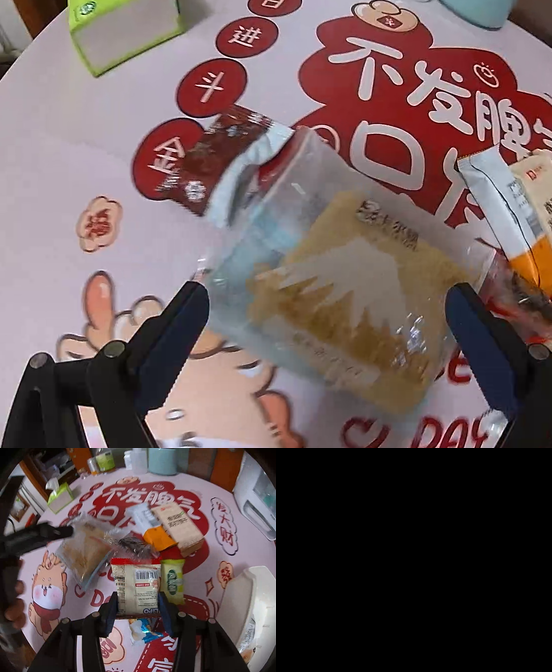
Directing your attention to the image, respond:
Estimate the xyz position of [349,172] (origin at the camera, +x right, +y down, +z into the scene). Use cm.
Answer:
(4.4, -3.1, 18.1)

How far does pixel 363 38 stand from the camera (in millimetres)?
244

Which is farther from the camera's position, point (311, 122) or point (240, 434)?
point (311, 122)

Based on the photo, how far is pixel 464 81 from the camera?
23.3 centimetres

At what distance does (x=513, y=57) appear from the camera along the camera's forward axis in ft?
0.836

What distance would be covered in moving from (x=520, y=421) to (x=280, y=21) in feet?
1.047

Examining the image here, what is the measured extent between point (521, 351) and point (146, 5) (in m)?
0.308

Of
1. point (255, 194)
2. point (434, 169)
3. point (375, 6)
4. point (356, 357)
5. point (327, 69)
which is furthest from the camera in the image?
point (375, 6)

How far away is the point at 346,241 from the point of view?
0.506 ft

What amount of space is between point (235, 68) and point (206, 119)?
0.055m

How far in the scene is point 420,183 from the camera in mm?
198

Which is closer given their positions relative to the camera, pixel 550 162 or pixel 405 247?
pixel 405 247

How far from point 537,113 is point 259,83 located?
11.63 inches

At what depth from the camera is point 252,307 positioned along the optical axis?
152 mm

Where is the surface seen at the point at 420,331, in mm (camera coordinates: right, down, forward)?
(73, 58, 141)

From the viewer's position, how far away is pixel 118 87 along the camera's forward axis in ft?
0.725

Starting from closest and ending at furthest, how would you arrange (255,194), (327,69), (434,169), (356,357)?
(356,357) → (255,194) → (434,169) → (327,69)

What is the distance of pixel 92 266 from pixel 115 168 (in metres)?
0.071

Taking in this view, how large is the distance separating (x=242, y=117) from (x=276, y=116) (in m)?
0.026

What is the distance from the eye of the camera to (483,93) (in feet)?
0.756

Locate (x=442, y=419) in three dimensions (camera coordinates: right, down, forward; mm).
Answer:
(102, 132, 149)

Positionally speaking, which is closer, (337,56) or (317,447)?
(317,447)

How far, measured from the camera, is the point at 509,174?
182 mm
